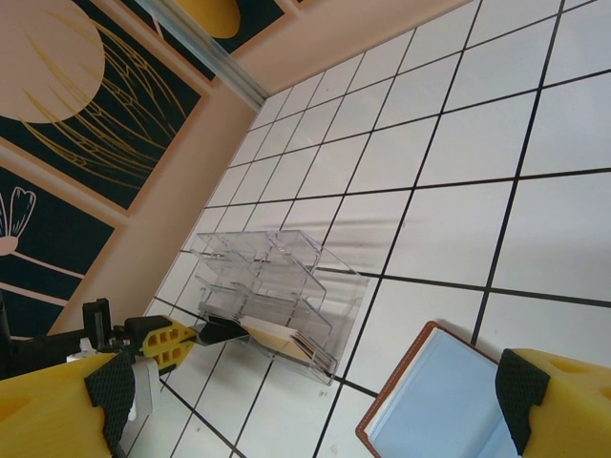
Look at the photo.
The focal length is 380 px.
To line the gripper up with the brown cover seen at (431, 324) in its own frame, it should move 3.7 in right and 4.7 in down.
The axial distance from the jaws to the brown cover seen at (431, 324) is 6.3 in.
